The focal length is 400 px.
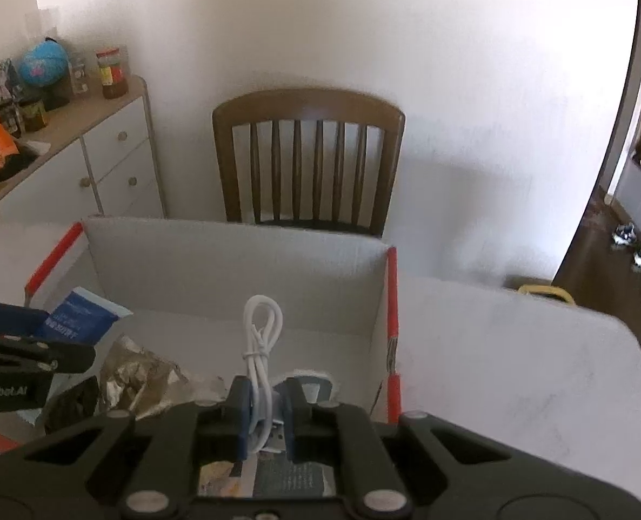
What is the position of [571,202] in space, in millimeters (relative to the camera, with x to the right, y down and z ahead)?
(747, -182, 1016)

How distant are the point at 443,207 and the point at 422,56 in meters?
0.429

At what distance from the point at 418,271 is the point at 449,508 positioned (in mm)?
1245

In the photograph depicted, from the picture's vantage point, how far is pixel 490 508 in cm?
5.1

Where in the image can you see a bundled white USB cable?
(260, 350)

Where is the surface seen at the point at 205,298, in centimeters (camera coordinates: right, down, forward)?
(-10.7, 3.5, 36.4)

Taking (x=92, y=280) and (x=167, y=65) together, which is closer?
(x=92, y=280)

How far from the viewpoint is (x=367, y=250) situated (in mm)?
313

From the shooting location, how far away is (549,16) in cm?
71.9

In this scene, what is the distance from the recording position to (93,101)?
0.904 meters

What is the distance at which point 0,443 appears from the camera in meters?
0.165

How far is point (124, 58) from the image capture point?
914mm

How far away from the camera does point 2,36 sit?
71.2cm

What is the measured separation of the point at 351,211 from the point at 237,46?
53.5 cm

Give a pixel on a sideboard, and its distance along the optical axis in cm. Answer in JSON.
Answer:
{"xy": [99, 160], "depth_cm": 82.4}

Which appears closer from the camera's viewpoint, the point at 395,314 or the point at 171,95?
the point at 395,314

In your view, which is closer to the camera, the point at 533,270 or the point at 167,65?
the point at 167,65

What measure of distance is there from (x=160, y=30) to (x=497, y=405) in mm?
1077

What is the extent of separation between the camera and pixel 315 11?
82.3 cm

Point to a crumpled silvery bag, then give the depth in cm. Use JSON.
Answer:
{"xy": [140, 371], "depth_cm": 27.6}
